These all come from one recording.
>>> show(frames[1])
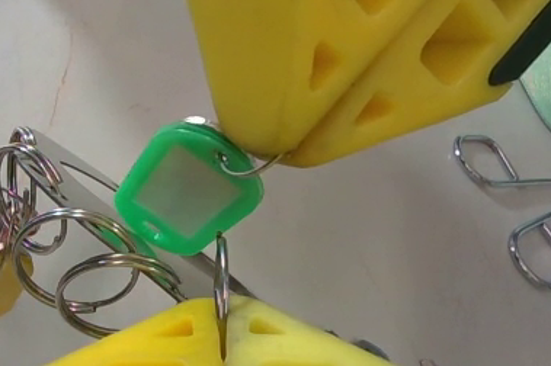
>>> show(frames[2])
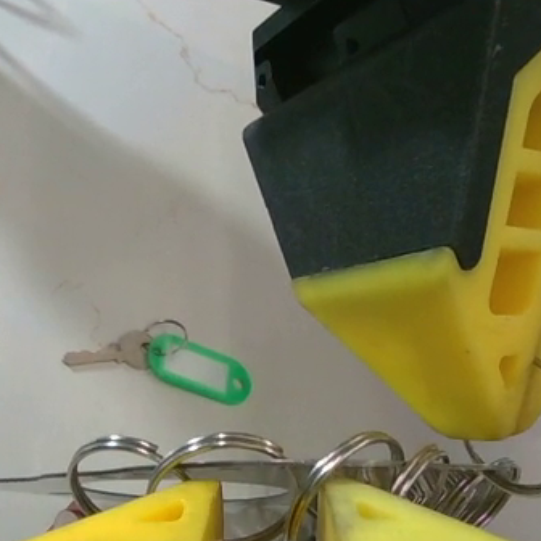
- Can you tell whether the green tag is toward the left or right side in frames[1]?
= left
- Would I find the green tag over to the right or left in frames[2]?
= left
